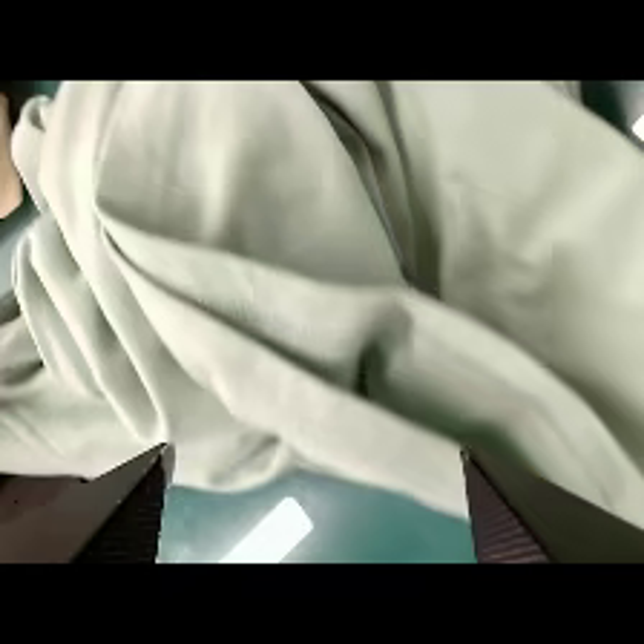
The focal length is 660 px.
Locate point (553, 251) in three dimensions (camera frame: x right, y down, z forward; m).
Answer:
(0.096, -0.037, 0.233)

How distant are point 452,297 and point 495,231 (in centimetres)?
2.9

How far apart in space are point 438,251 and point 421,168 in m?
0.033

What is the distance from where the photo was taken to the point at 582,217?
0.225 metres

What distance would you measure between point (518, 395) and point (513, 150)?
0.289 ft

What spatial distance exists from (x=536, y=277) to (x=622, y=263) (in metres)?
0.028

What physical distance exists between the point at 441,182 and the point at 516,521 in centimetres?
15.9

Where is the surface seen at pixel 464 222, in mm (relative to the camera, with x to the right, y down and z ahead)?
(70, -51, 251)

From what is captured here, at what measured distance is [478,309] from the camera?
0.824 ft

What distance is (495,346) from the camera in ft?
0.782

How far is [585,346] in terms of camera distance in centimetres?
23.0

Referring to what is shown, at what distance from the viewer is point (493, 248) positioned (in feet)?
0.806

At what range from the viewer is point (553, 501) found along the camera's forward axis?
0.412ft

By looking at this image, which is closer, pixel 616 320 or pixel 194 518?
pixel 616 320

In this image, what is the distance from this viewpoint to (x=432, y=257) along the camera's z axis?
0.856ft

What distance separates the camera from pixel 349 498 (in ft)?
1.005

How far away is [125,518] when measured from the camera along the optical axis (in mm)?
136

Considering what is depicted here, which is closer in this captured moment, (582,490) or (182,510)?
(582,490)

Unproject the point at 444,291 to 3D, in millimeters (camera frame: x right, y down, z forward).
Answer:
(65, -26, 259)

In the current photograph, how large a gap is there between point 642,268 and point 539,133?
0.190ft

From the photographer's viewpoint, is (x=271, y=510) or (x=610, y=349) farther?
(x=271, y=510)
